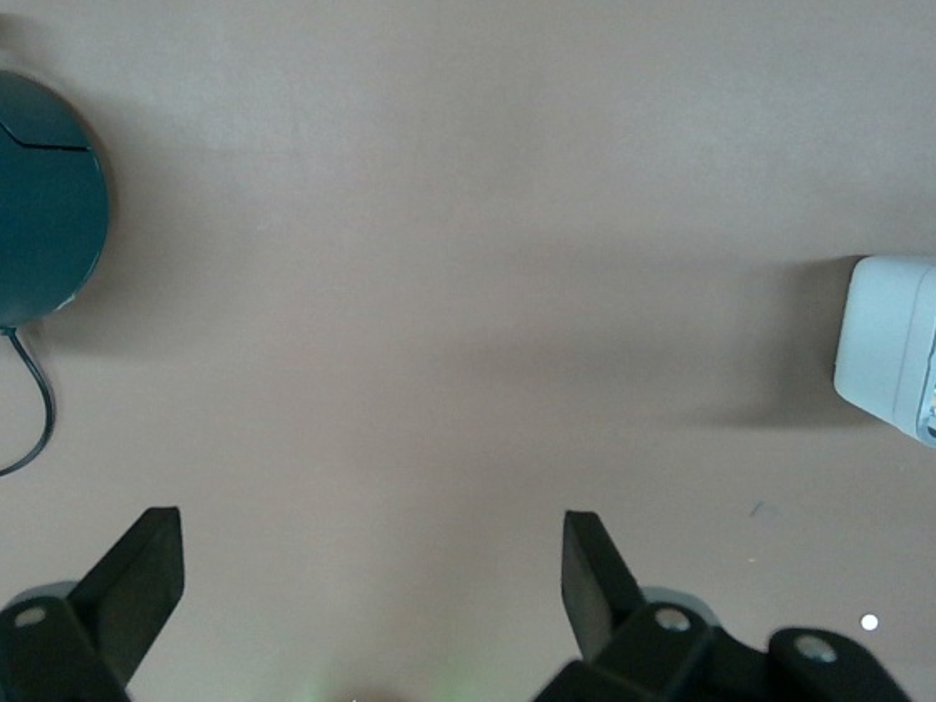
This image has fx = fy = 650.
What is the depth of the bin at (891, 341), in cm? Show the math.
True size: about 14.7 cm
Edge pixels: (888, 256), (888, 423)
Size in the image = 423 - 256 = 167 px
Distance = focal length * true size / size in the image = 650 * 14.7 / 167 = 57.2 cm
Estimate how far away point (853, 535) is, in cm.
66.3
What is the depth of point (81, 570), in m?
0.67
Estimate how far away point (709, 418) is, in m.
0.64
